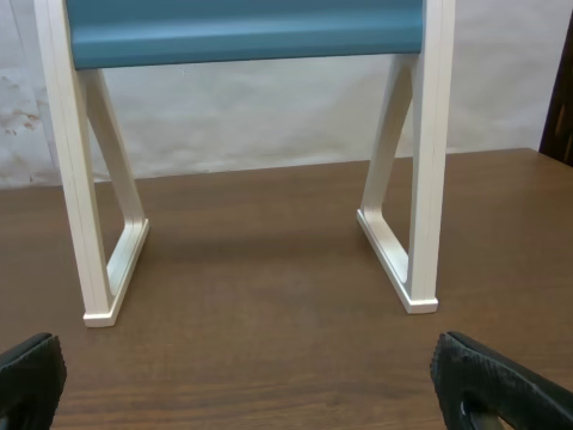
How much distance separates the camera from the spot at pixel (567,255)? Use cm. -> 42.1cm
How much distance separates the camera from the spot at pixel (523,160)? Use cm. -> 63.0cm
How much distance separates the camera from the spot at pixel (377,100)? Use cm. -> 61.4cm
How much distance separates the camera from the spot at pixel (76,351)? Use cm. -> 30.1cm
